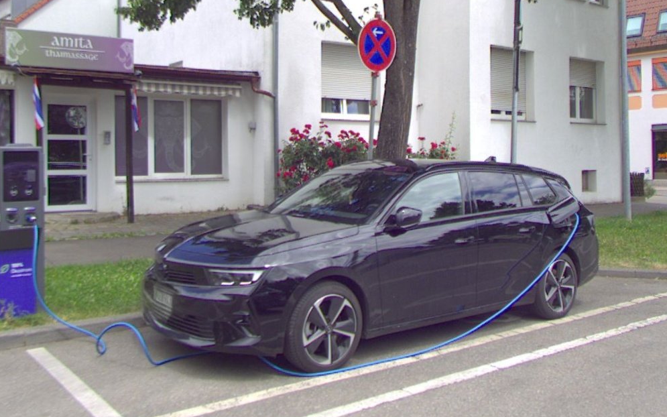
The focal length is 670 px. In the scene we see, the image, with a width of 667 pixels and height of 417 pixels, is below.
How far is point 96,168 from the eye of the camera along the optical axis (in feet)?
40.7

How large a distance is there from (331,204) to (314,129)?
326 inches

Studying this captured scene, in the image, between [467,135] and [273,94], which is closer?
[273,94]

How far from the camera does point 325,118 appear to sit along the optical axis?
1485 centimetres

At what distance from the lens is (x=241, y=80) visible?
1402cm

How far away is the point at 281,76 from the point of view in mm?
14111

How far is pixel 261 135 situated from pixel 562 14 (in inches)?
345

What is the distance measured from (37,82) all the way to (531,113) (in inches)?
462

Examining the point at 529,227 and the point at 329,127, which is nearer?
the point at 529,227

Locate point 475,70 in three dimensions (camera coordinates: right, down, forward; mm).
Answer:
(3268, -3062, 15245)

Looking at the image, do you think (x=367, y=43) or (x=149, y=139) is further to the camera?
(x=149, y=139)

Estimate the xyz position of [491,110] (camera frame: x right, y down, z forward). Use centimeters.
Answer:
(370, -222, 1562)

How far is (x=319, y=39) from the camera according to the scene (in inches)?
577

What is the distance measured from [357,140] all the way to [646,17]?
28.3 metres

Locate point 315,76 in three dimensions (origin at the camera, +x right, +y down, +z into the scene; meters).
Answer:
(-0.40, -2.84, 14.58)

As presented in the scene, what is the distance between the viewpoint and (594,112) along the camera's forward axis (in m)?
19.0

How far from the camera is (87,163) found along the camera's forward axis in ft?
40.2

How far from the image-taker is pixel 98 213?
465 inches

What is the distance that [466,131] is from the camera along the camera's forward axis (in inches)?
606

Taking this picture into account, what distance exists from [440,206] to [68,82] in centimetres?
722

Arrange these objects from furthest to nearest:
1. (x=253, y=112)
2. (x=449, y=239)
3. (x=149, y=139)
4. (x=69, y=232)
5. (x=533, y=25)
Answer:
(x=533, y=25)
(x=253, y=112)
(x=149, y=139)
(x=69, y=232)
(x=449, y=239)

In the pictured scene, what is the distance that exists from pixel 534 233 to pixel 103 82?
26.3 ft

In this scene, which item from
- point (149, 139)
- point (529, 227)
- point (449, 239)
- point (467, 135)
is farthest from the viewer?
point (467, 135)
